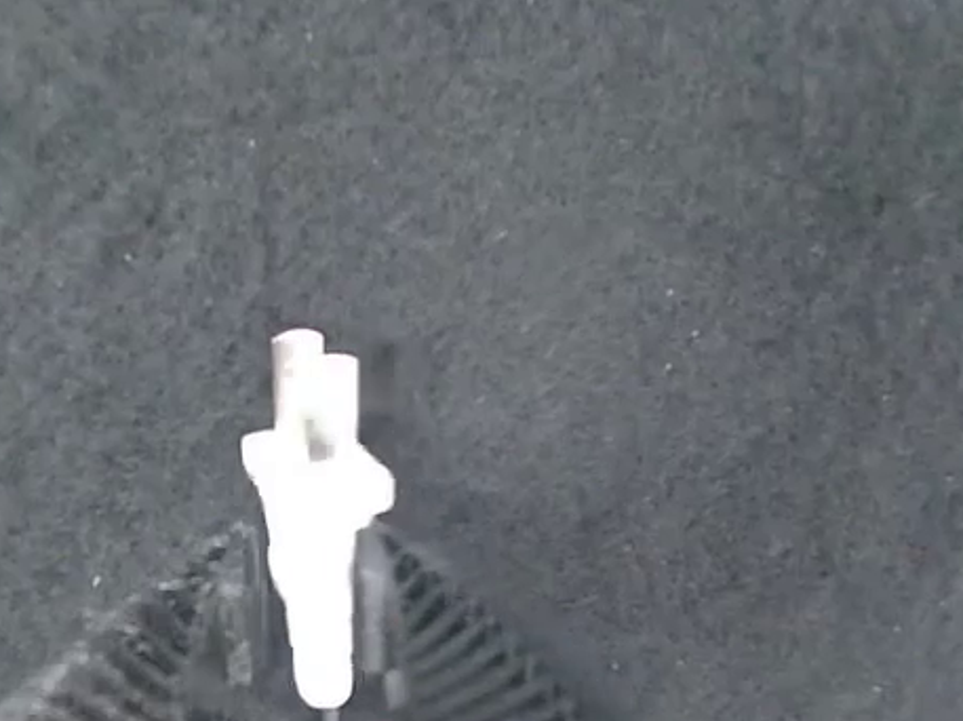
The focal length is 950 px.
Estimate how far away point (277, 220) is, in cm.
12.3
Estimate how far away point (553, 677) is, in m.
0.098
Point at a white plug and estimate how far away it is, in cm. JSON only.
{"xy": [321, 485], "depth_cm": 11.6}
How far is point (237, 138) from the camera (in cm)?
12.0
